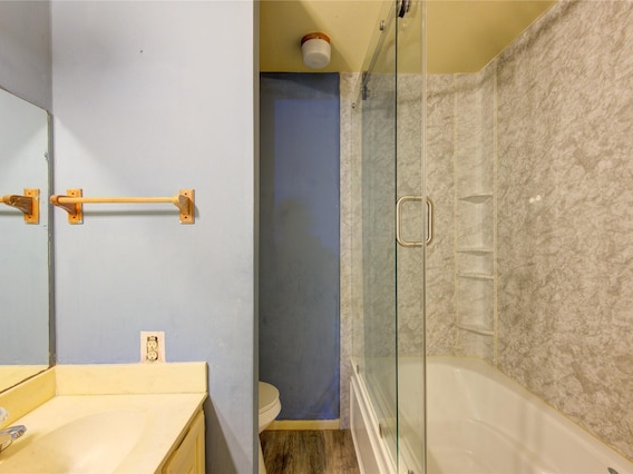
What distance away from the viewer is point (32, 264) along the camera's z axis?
96 cm

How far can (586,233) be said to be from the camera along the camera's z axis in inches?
46.0

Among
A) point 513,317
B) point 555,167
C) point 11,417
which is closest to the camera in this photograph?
point 11,417

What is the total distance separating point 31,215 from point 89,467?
87cm

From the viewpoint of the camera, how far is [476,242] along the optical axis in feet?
6.09

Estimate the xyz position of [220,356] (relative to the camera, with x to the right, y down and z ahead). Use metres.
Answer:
(-0.38, 0.47, 1.06)

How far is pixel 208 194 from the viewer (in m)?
1.07

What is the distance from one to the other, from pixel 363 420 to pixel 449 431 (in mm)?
626

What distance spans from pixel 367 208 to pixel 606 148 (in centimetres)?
100

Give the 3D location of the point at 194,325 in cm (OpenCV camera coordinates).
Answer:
(-48, 35, 106)

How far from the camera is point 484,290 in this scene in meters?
1.82

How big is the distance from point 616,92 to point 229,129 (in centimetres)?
149

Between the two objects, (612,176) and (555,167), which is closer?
(612,176)

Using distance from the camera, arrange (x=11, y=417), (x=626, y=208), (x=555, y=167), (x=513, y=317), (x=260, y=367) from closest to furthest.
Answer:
(x=11, y=417), (x=626, y=208), (x=555, y=167), (x=513, y=317), (x=260, y=367)

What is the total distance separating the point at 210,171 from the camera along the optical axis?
1.07 m

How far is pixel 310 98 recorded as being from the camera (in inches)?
76.3

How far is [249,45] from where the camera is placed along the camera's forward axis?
107 centimetres

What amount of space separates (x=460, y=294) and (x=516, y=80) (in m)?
1.33

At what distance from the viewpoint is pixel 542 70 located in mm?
1390

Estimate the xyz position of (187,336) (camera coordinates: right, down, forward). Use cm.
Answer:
(-50, 39, 106)

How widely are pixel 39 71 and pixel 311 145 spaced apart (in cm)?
136

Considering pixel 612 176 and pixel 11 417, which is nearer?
pixel 11 417

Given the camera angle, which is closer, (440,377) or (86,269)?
(86,269)
